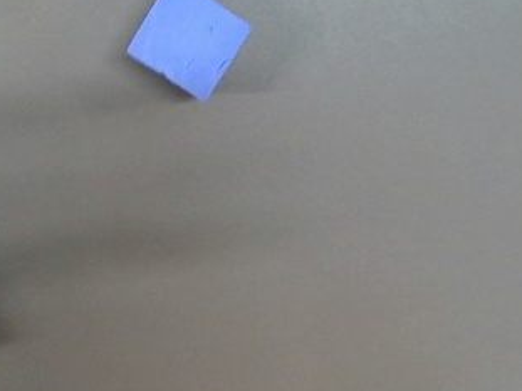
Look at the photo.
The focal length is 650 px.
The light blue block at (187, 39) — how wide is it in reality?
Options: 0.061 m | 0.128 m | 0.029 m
0.061 m
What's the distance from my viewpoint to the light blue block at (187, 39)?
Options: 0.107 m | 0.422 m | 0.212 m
0.422 m
